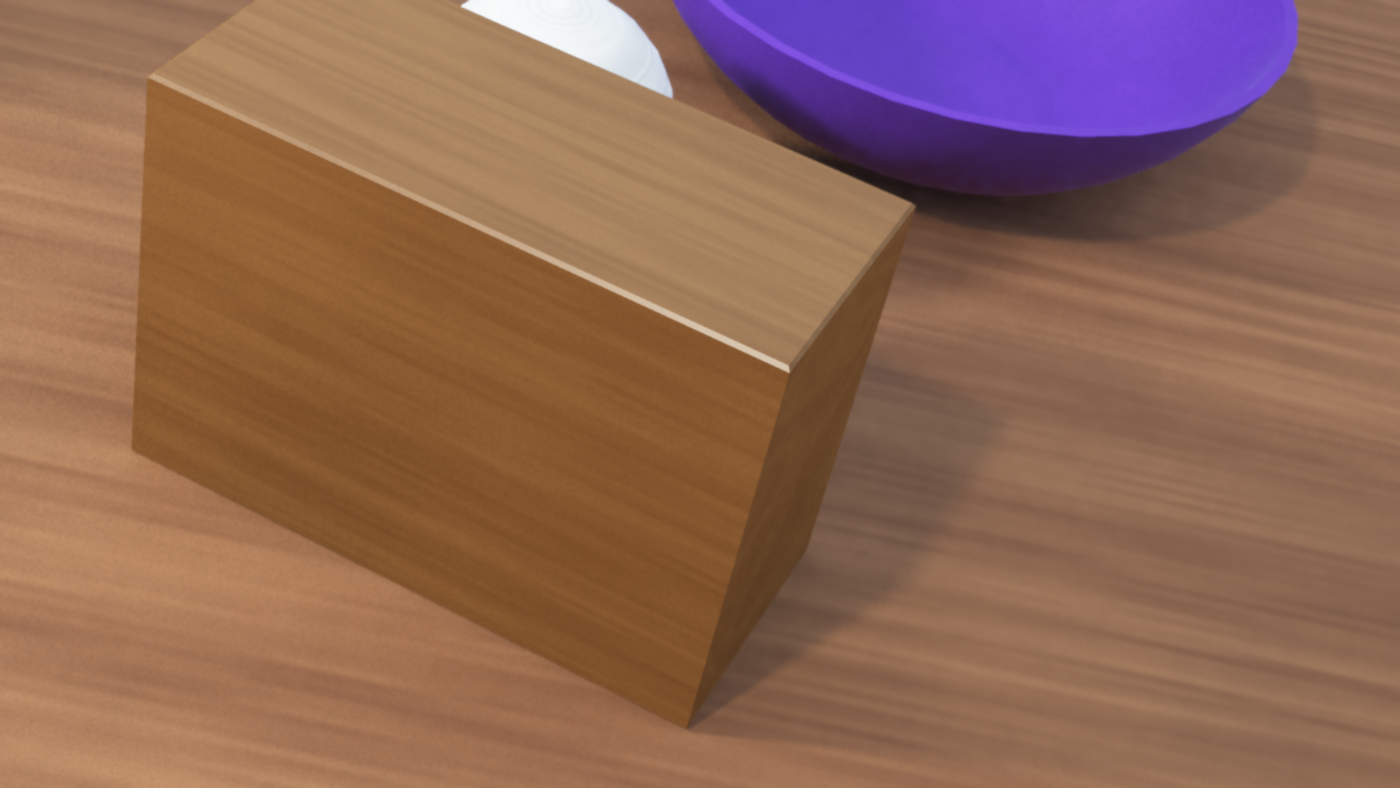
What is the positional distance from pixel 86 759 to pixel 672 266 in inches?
4.91

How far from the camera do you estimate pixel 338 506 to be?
16.04 inches

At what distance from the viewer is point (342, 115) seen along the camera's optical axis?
1.220 ft

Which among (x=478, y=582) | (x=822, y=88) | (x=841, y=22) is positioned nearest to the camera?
(x=478, y=582)

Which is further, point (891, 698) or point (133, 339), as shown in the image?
point (133, 339)

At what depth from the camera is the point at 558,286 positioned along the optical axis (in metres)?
0.356

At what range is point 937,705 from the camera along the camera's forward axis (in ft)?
1.365

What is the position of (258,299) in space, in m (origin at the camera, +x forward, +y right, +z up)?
(0.387, -0.075, 0.016)

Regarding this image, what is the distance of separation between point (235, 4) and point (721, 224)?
0.712 ft

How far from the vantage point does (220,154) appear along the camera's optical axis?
37.3 centimetres

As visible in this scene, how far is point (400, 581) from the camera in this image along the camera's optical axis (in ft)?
1.349

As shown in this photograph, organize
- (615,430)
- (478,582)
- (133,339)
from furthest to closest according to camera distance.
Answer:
(133,339), (478,582), (615,430)

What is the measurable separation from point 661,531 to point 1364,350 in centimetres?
22.1

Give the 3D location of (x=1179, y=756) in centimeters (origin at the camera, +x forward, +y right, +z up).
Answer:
(41.8, 8.8, -6.6)

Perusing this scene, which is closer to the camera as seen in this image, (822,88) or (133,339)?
(133,339)

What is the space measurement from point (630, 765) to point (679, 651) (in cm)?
2.2

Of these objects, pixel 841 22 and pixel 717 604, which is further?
pixel 841 22

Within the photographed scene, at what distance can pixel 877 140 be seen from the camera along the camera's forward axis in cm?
49.6

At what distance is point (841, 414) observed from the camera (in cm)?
40.8

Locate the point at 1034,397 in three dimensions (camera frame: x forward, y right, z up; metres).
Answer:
(0.489, 0.072, -0.001)

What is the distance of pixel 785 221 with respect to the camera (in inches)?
14.71

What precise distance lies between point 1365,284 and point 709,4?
17.5cm

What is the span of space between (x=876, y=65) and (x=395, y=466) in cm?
22.1
